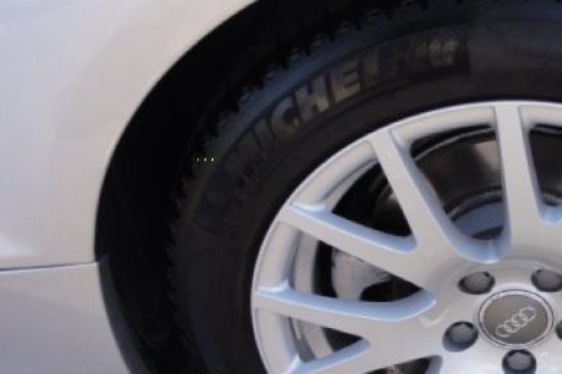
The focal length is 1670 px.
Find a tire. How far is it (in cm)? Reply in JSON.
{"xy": [556, 62], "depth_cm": 140.9}
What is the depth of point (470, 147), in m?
1.56
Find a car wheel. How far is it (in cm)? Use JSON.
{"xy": [529, 251], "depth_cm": 152.3}
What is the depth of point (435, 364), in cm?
161.6
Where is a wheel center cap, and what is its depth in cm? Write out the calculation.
Pixel: (515, 318)
Edges: (477, 318), (552, 318)
Span in the image = 552 - 477 = 75 px
Actual span ≈ 7.1 cm
Distance from the camera = focal length · actual span / span in the image = 1670 · 7.1 / 75 = 158.1 cm
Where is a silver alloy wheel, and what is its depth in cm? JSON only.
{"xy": [516, 308], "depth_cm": 156.6}
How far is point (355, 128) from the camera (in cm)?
144.7
